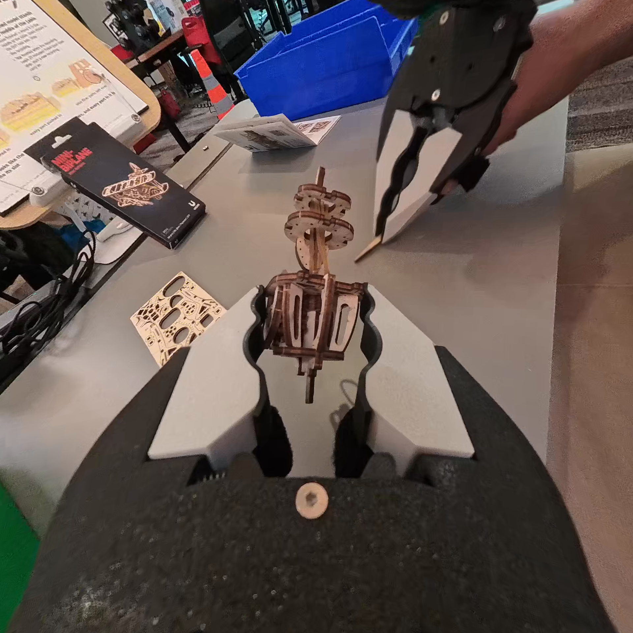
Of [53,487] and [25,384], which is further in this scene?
[25,384]

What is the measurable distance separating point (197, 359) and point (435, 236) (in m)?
0.24

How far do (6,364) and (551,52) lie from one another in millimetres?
671

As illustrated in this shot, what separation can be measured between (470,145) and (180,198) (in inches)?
16.03

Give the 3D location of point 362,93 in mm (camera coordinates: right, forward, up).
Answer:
(80, 465, 391)

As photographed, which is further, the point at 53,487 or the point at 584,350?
the point at 53,487

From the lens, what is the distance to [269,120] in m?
0.39

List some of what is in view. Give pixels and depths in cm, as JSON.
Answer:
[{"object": "desk", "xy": [445, 325], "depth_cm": 20.2}, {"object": "leaflet", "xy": [270, 133], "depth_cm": 41.8}, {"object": "bin", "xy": [318, 68], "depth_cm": 45.3}, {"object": "box", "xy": [136, 185], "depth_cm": 39.7}, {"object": "wooden model", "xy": [313, 308], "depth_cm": 11.9}, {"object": "punched-out sheet", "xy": [176, 320], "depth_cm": 31.3}]

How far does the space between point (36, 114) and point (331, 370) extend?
55.4 cm

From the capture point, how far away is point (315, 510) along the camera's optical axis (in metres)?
0.05

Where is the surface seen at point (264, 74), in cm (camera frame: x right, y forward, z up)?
(-9.6, 48.8, 44.6)

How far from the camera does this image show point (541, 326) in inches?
7.02

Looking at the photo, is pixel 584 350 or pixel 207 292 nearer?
pixel 584 350

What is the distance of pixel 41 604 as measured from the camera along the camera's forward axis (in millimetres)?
41

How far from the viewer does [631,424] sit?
17.9 cm

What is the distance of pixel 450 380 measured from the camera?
0.08m

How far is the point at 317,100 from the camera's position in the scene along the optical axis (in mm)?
500

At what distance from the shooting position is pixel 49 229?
1.62m
